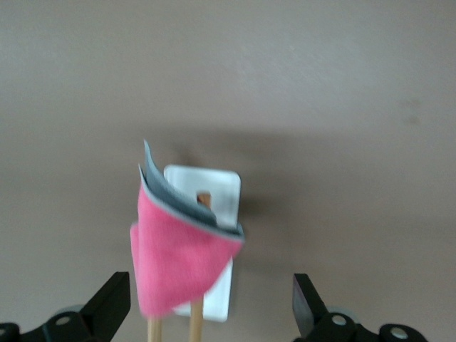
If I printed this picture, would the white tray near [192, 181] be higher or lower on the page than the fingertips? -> Higher
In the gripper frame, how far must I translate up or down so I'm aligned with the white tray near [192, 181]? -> Up: 3.3 cm
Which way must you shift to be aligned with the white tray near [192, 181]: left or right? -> Left
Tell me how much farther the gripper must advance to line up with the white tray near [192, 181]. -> 22.2 cm
